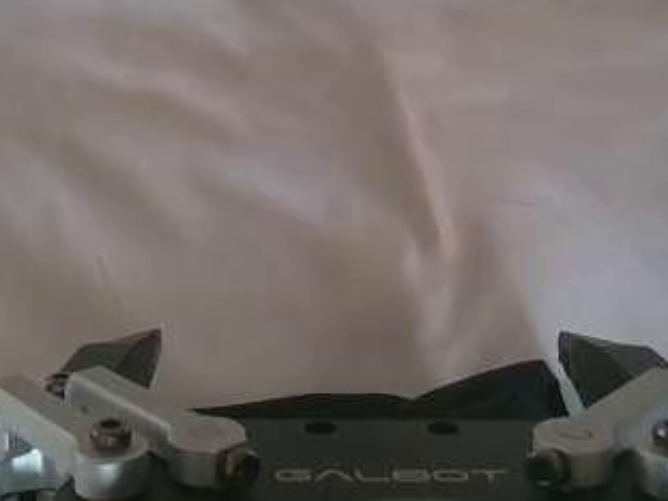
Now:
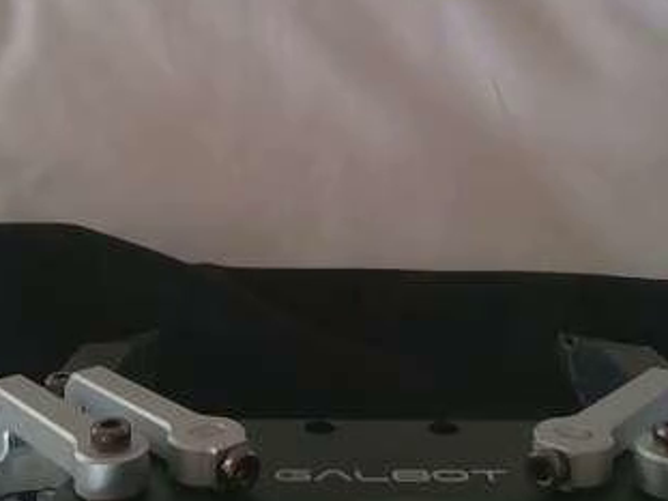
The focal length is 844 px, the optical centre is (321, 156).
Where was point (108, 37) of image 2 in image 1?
out of view
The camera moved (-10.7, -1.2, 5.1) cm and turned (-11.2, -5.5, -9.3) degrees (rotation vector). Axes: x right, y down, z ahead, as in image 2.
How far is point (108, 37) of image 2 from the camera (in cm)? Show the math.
In image 1: out of view, so can't triangulate
Depth by eye: about 29.1 cm
